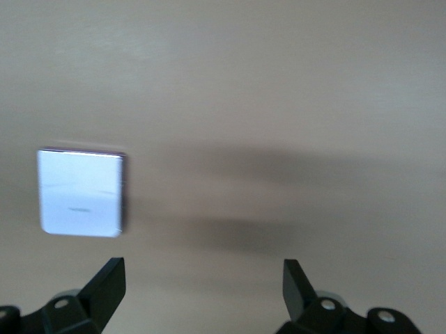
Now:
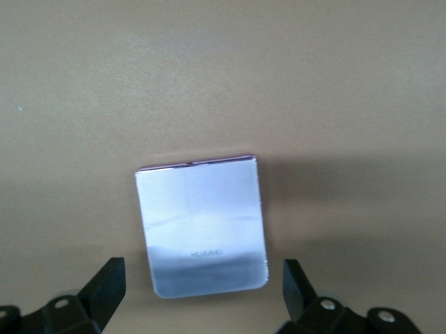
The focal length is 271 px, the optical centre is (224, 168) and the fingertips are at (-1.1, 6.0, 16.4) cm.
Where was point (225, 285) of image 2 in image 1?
[89, 231]
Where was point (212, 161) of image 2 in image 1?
[92, 153]
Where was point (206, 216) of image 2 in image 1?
[82, 186]
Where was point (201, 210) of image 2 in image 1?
[79, 182]
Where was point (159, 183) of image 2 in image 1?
[54, 160]
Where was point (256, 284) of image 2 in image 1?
[110, 233]
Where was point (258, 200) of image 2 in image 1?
[117, 183]
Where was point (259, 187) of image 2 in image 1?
[120, 175]
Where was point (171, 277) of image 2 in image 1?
[55, 220]
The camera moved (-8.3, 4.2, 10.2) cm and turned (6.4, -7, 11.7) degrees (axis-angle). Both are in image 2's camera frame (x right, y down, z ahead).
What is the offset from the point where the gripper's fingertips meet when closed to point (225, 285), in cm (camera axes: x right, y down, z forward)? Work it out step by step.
In image 1: (89, 231)
Lens distortion: small
Without the rotation = (89, 231) rotated by (-6.4, 7, -11.7) degrees = (142, 283)
Shift in x = 142 - 225 = -83 px
Pixels from centre = 142 - 224 = -82 px
Depth = (focal length × move right - pixels from centre × move ahead) / shift = (271 × (-8.3) - (-82) × 10.2) / (-83) = (-2249.3 - (-836.4)) / (-83) = -1412.9 / (-83) = 17.0 cm
Right of the camera = (x - centre x) × depth / focal length = (225 - 224) × 17.0 / 271 = 0.1 cm
Down from the camera = (y - centre y) × depth / focal length = (285 - 168) × 17.0 / 271 = 7.3 cm
Offset = (right, down, depth) - fingertips = (0.1, 7.3, 17.0) - (-1.1, 6.0, 16.4) = (1.2, 1.3, 0.6) cm
Is that point where the fingertips would close? maybe
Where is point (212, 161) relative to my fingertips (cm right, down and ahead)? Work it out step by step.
In image 1: (92, 153)
Lens distortion: small
Without the rotation = (92, 153) rotated by (-6.4, 7, -11.7) degrees = (133, 206)
Shift in x = 133 - 212 = -79 px
Pixels from centre = 133 - 224 = -91 px
Depth = (focal length × move right - pixels from centre × move ahead) / shift = (271 × (-8.3) - (-91) × 10.2) / (-79) = (-2249.3 - (-928.2)) / (-79) = -1321.1 / (-79) = 16.7 cm
Right of the camera = (x - centre x) × depth / focal length = (212 - 224) × 16.7 / 271 = -0.7 cm
Down from the camera = (y - centre y) × depth / focal length = (161 - 168) × 16.7 / 271 = -0.4 cm
Offset = (right, down, depth) - fingertips = (-0.7, -0.4, 16.7) - (-1.1, 6.0, 16.4) = (0.4, -6.4, 0.3) cm
Is that point where the fingertips would close? no
